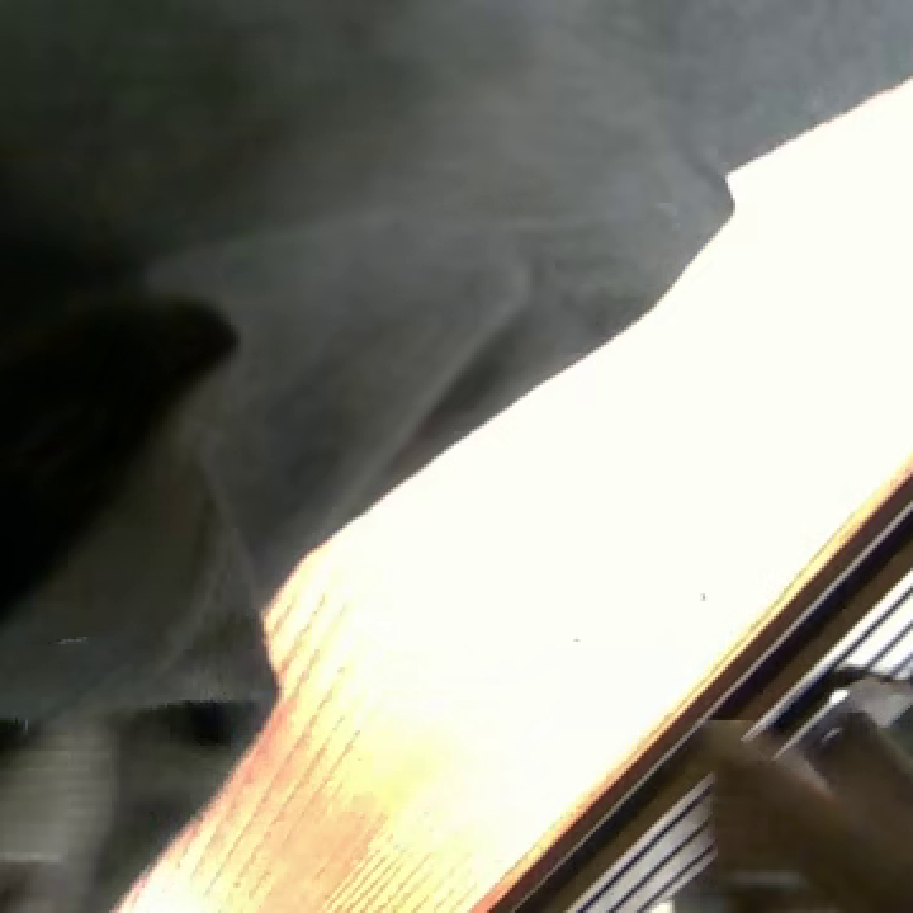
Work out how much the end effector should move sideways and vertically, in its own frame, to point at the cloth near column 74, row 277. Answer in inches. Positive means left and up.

[+1.6, +1.8]

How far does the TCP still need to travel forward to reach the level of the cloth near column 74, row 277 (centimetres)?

3.5

